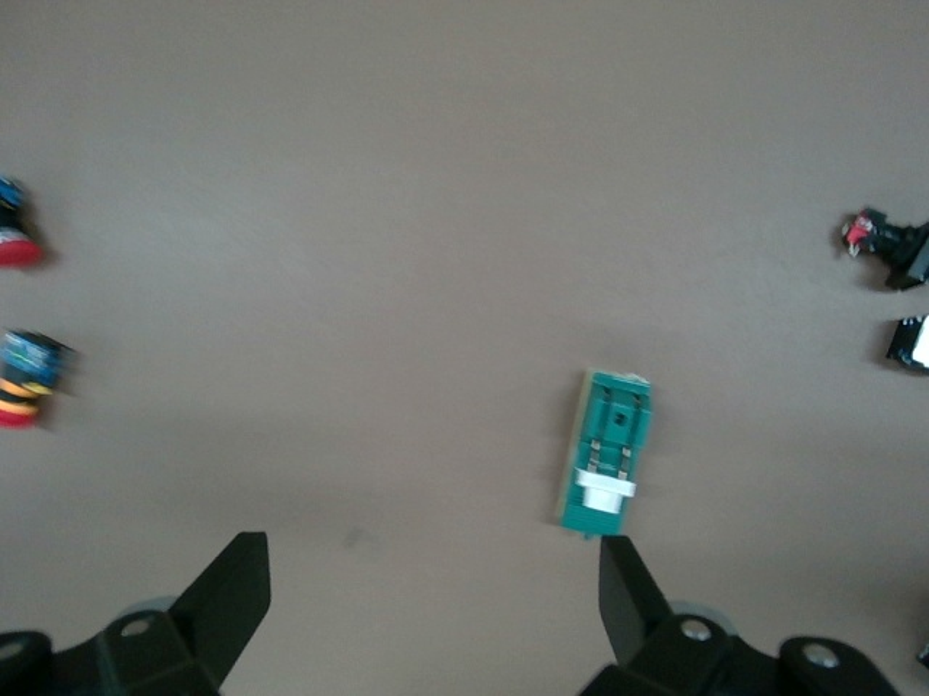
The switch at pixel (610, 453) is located 264 millimetres from the end effector's fingertips.
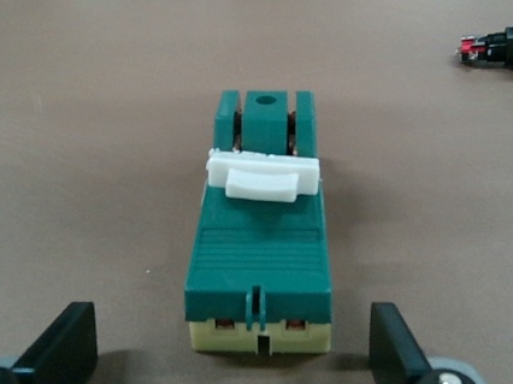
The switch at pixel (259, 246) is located 39 millimetres from the end effector's fingertips.
